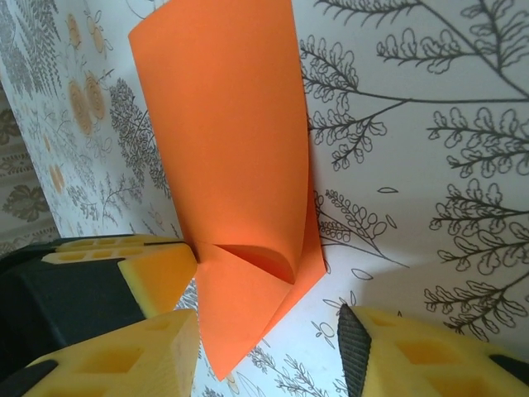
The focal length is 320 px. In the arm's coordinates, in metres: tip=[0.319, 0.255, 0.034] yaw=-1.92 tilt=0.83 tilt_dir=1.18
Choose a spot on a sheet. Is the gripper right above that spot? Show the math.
Sheet: pixel (227, 132)
Where the gripper would land: (316, 289)
Offset right in the picture ≈ -0.040 m
Offset up in the picture ≈ 0.046 m
Picture right, in the arm's axes = (cos(yaw), sin(yaw)) = (cos(-1.92), sin(-1.92)) = (-0.342, -0.940)
Picture up, in the arm's axes = (-sin(yaw), cos(yaw)) = (0.940, -0.342)
Move = offset right × picture right + offset up × picture up = -0.040 × (-0.342, -0.940) + 0.046 × (0.940, -0.342) = (0.057, 0.022) m
New position = tip + move = (0.319, 0.255) + (0.057, 0.022) = (0.376, 0.277) m
Length of the move = √(0.057² + 0.022²) = 0.061 m
Lined up (within 0.02 m)? 0.061 ≥ 0.02, so no
